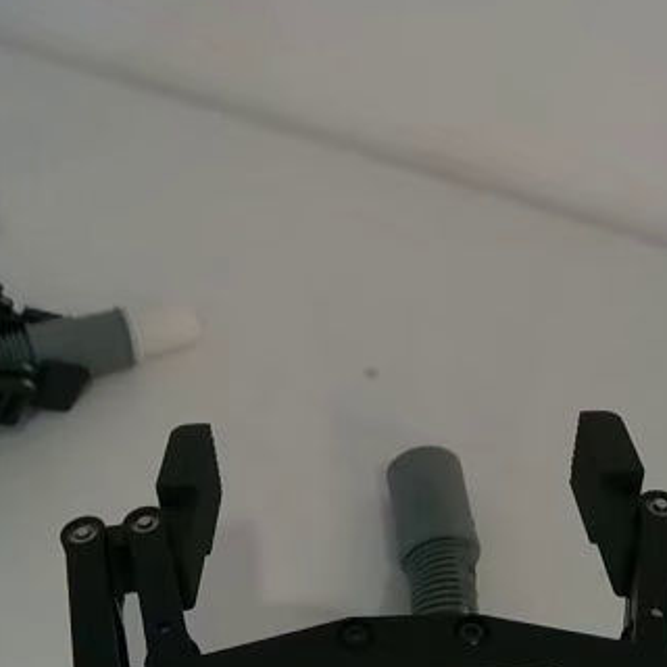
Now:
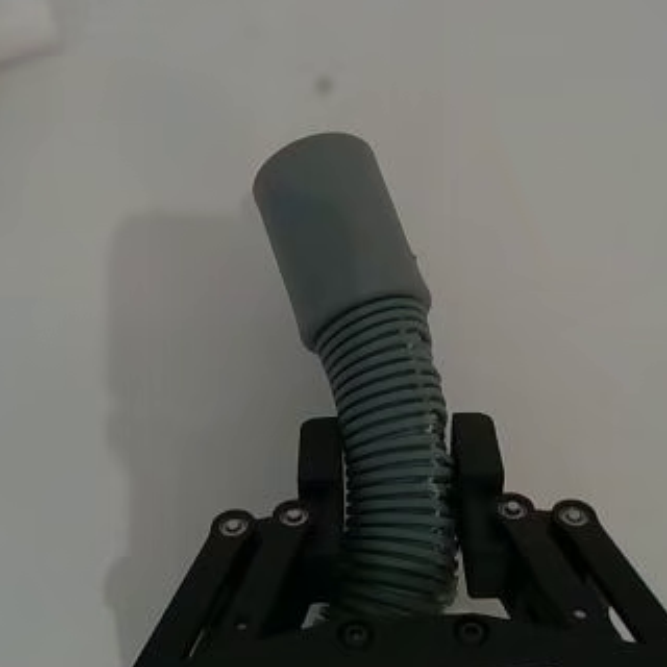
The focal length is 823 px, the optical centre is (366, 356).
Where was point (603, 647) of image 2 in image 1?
on the gripper
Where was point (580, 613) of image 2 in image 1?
on the gripper
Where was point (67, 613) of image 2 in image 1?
out of view
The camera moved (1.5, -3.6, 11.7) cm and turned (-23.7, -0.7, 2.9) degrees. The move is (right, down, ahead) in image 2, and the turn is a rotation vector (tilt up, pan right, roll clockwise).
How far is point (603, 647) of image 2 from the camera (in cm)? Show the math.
In image 1: it moves with the camera, so can't triangulate
Depth ≈ 11.5 cm
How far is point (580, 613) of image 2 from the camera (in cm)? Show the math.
In image 1: it moves with the camera, so can't triangulate
Depth ≈ 13.1 cm
